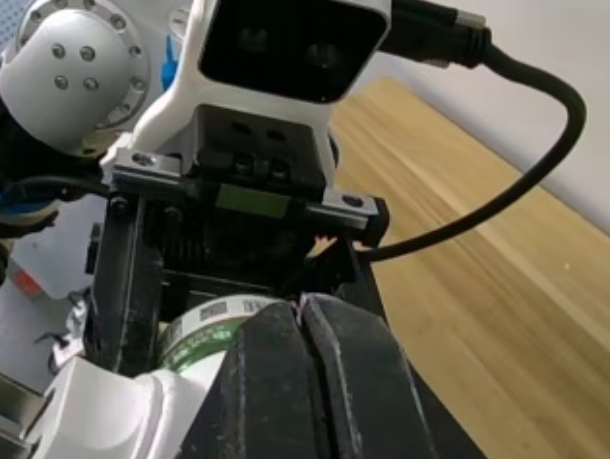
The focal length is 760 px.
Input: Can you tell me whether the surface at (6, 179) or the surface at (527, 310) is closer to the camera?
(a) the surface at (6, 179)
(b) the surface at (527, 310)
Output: a
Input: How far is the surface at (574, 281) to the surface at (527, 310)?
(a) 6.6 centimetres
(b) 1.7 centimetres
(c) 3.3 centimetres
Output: c
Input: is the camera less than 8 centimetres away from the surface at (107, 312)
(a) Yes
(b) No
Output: b
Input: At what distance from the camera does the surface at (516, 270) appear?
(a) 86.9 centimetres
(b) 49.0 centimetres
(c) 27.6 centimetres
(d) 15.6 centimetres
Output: b
